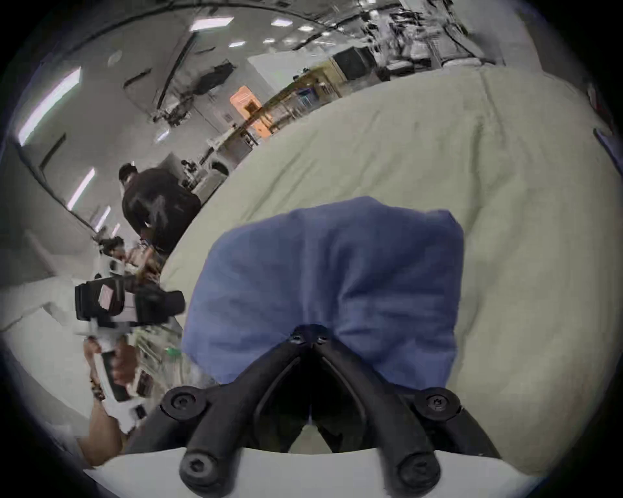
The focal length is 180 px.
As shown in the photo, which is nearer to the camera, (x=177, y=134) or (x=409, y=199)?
(x=409, y=199)

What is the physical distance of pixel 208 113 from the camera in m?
5.426

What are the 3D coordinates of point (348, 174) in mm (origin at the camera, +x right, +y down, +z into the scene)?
(48, -98, 227)

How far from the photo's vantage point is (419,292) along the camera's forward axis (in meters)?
0.088

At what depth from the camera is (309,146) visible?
0.411 meters

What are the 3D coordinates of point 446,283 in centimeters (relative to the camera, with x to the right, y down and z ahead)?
(7.7, 1.9, 8.6)

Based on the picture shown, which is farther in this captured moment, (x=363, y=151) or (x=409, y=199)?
(x=363, y=151)

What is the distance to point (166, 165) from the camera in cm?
494.6

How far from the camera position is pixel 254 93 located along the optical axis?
5.008 metres

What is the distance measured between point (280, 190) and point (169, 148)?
25.983 ft

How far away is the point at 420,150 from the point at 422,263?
0.164 m

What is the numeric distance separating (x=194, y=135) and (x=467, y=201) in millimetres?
8471

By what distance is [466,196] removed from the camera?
0.371 feet

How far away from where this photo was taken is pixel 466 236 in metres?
0.098

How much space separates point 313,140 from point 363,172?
0.975 feet

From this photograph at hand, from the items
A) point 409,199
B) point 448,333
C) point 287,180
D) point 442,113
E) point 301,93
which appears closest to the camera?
point 448,333

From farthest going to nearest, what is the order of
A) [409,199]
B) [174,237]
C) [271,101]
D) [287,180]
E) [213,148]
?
1. [213,148]
2. [271,101]
3. [174,237]
4. [287,180]
5. [409,199]

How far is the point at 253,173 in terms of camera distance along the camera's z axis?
600 millimetres

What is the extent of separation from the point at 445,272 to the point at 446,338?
37 millimetres

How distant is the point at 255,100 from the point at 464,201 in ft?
26.324

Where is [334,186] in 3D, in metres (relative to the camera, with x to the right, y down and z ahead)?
(0.029, -0.082, 0.230)

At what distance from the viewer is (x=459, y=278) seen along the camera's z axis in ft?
0.278

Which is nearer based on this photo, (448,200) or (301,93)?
(448,200)
